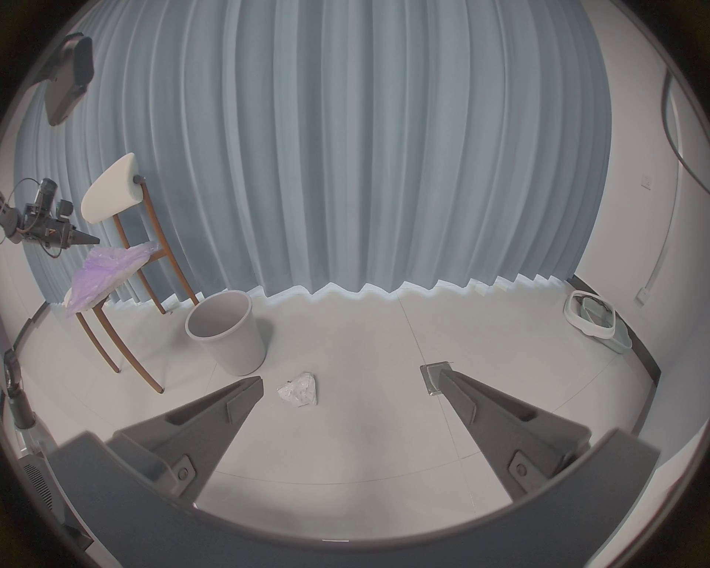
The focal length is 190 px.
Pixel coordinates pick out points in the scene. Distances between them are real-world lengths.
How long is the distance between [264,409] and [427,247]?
907mm

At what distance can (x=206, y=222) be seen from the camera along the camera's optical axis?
64.5 centimetres

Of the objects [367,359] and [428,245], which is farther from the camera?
[428,245]

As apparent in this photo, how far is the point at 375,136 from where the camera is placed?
0.578m

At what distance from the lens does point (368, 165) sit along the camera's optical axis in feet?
2.067

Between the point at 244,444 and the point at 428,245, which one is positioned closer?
the point at 244,444

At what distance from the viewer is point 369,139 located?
578mm

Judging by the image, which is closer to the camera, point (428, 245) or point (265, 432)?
point (265, 432)

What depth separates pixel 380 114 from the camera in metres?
0.525

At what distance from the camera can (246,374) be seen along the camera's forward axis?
1.932 ft

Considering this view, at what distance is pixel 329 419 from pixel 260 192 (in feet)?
2.692

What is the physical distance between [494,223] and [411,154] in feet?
1.712

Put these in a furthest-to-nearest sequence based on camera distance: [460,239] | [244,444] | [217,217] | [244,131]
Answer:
[460,239]
[217,217]
[244,131]
[244,444]

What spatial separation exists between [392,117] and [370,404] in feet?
3.129

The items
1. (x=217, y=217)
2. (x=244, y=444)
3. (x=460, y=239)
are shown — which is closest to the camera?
(x=244, y=444)

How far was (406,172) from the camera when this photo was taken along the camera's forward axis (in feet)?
2.042

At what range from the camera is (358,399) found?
540 millimetres

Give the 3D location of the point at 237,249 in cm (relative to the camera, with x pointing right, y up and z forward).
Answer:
(-54.2, 16.8, 79.9)

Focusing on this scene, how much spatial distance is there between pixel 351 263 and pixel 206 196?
0.680 meters

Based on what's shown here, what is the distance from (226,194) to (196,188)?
0.423ft

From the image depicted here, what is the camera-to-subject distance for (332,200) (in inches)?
28.70

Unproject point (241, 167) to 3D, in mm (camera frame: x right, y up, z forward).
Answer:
(-397, 416, 546)

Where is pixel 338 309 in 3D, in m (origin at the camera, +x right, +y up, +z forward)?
(-0.070, -0.112, 0.874)
